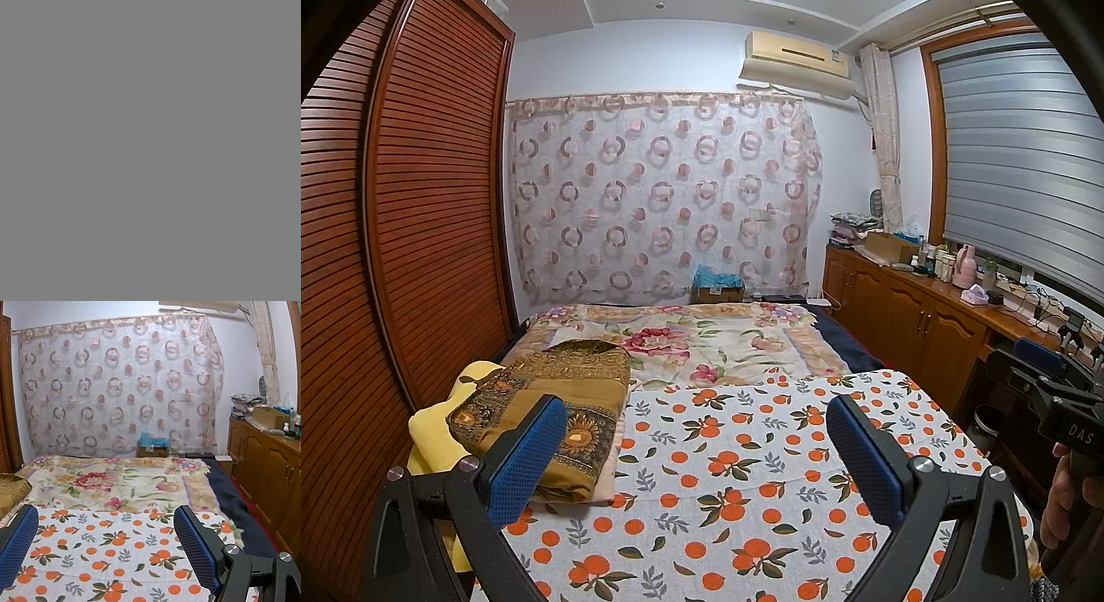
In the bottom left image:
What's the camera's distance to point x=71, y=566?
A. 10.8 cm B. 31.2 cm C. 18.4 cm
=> B. 31.2 cm
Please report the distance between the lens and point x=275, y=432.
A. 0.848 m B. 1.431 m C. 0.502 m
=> B. 1.431 m
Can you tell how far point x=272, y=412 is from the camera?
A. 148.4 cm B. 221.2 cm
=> A. 148.4 cm
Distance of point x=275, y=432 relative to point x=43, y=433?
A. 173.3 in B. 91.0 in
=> B. 91.0 in
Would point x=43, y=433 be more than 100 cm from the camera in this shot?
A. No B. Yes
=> B. Yes
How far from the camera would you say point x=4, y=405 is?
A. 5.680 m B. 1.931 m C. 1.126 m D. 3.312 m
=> C. 1.126 m
